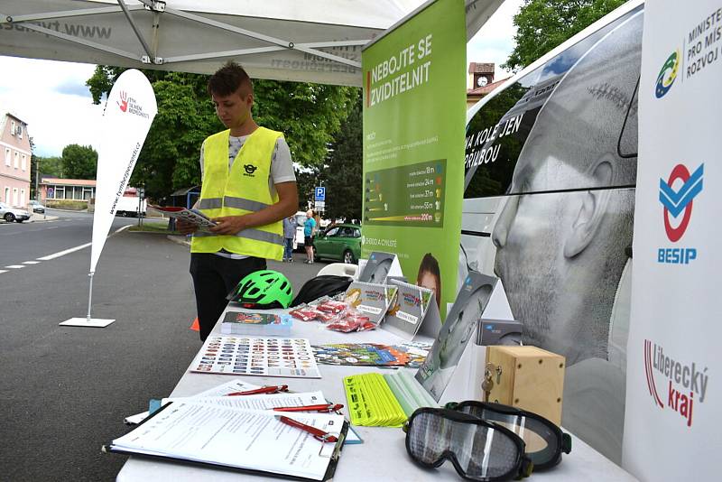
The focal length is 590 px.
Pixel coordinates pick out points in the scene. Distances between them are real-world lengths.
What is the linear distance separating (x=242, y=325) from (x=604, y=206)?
142cm

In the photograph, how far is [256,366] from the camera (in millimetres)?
1801

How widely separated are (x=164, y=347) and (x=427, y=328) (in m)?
4.59

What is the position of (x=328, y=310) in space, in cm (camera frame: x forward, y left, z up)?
(279, 15, -33)

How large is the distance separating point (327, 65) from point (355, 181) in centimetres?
3242

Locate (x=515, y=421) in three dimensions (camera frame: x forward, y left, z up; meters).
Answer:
(1.16, -0.30, -0.36)

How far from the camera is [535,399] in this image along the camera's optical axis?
1.29 m

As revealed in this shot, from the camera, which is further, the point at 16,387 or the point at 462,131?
the point at 16,387

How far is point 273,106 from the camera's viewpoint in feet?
66.8

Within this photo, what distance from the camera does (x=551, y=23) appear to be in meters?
26.7

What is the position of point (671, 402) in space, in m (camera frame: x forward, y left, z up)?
(1.00, -0.53, -0.27)

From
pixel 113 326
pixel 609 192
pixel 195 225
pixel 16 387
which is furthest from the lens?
pixel 113 326

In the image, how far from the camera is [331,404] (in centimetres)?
143

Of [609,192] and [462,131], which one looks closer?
[609,192]

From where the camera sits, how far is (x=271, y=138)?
2945 mm

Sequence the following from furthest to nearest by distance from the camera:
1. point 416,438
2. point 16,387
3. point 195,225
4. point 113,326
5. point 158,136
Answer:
point 158,136
point 113,326
point 16,387
point 195,225
point 416,438

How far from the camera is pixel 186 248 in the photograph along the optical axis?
21625 mm

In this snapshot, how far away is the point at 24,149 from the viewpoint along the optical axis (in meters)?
63.5

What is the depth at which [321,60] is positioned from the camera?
197 inches

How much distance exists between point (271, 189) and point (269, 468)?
6.79 feet

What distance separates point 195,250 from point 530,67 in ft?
7.08

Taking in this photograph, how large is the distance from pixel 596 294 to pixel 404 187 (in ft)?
5.11

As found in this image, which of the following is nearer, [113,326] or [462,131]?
[462,131]
